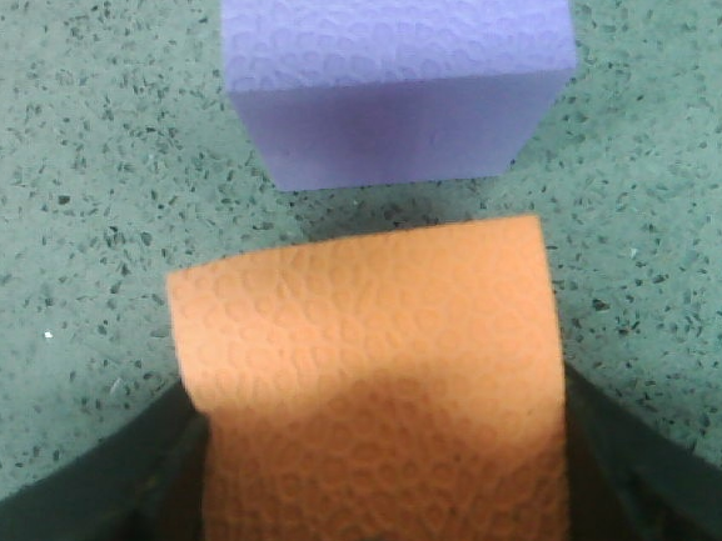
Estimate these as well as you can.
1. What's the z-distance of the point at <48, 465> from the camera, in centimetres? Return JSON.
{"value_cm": 15.1}
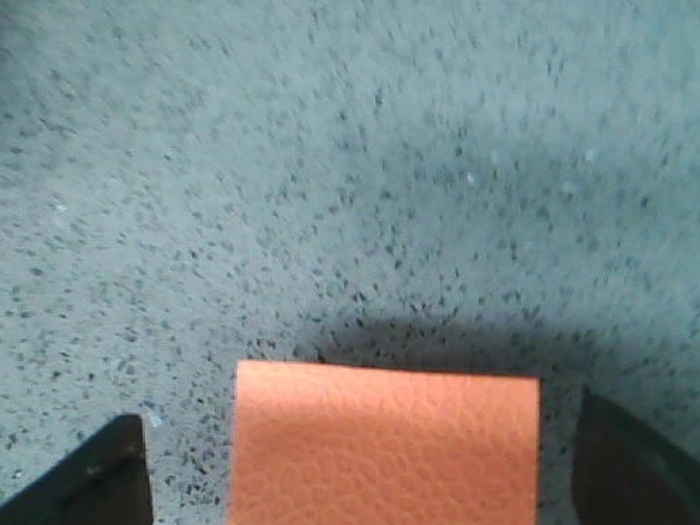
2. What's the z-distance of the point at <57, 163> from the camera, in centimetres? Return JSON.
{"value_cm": 21.7}
